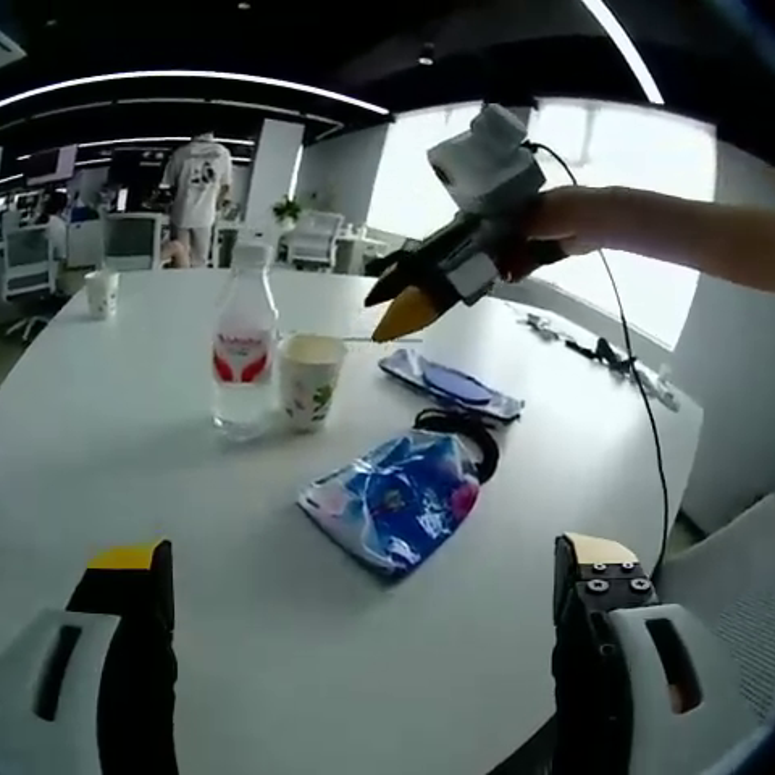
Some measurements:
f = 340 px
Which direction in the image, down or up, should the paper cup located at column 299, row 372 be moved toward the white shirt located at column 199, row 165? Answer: up
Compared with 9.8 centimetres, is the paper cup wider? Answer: No
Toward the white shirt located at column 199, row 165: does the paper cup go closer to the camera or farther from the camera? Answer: farther
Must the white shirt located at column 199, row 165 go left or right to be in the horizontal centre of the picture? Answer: right
